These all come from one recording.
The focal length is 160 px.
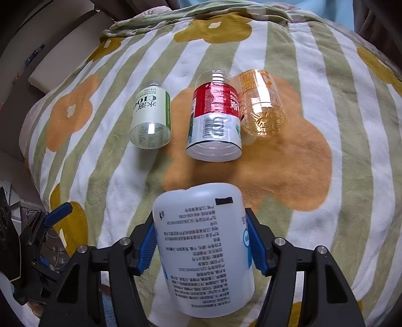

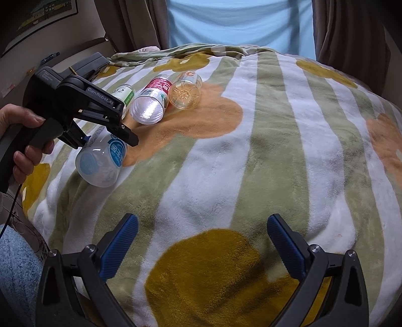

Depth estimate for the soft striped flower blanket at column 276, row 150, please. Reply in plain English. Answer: Roughly 169 mm.
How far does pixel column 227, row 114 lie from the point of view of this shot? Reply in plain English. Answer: Around 234 mm.
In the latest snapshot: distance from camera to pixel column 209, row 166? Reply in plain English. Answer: The camera is 168 mm from pixel column 209, row 166.
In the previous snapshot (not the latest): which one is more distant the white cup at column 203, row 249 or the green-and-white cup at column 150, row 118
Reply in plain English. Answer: The green-and-white cup, by depth.
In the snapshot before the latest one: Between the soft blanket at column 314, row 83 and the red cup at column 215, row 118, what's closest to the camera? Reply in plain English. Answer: The red cup.
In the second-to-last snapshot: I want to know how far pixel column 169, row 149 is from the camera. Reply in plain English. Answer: Close to 233 mm.
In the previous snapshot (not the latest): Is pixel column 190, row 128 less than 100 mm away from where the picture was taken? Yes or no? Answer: no
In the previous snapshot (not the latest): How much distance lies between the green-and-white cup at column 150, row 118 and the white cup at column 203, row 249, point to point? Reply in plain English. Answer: Somewhere around 171 mm.
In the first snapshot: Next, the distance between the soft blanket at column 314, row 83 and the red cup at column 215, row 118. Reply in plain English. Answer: Estimated: 221 mm.
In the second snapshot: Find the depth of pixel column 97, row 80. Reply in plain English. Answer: Maybe 558 mm.
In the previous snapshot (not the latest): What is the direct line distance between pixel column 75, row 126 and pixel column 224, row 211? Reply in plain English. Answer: About 484 mm apart.
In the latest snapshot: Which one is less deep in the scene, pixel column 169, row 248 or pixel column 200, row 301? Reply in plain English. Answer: Closer: pixel column 200, row 301
